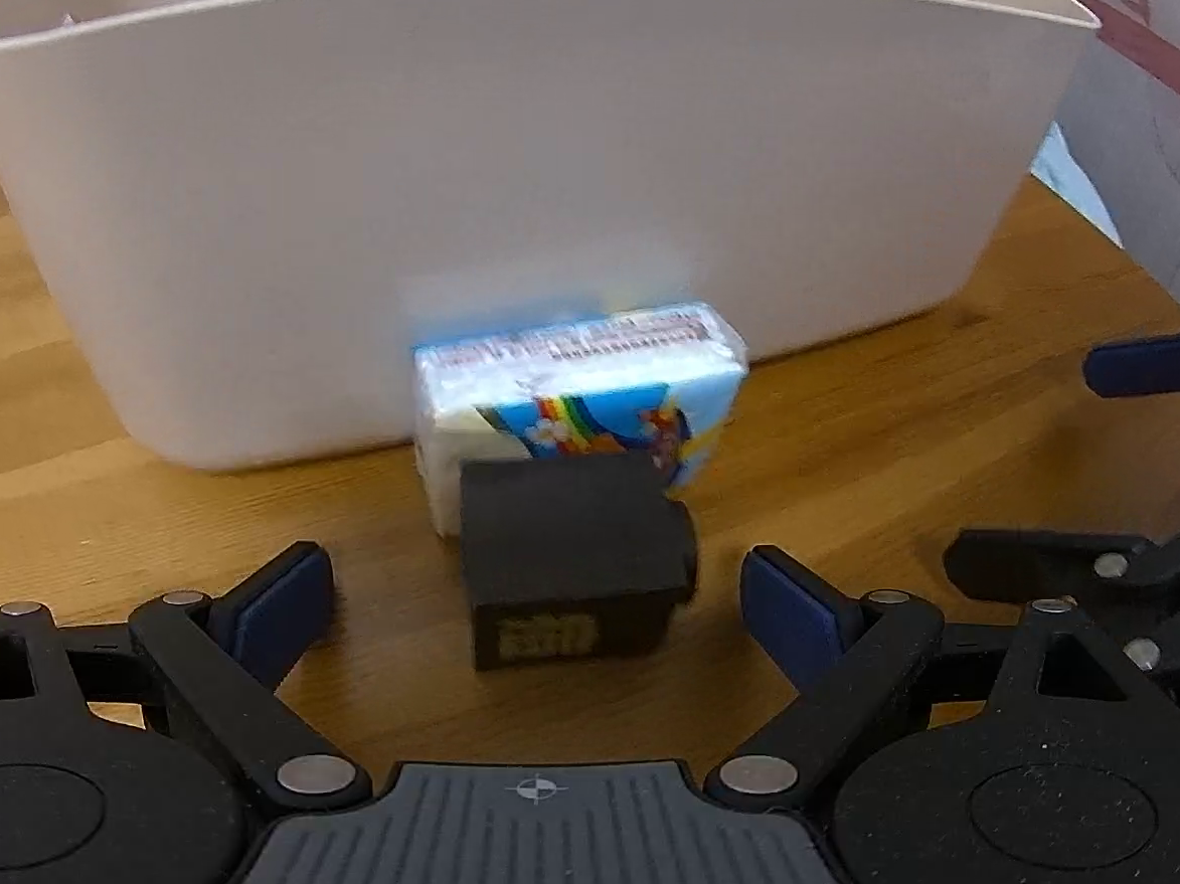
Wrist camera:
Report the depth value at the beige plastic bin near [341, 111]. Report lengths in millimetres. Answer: 103 millimetres.
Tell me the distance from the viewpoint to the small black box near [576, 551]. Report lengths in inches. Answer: The depth is 5.2 inches.
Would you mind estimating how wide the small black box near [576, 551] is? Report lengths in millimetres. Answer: I'd put it at 41 millimetres.
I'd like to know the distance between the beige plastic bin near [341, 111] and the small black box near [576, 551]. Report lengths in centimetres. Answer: Best guess: 8.3 centimetres.
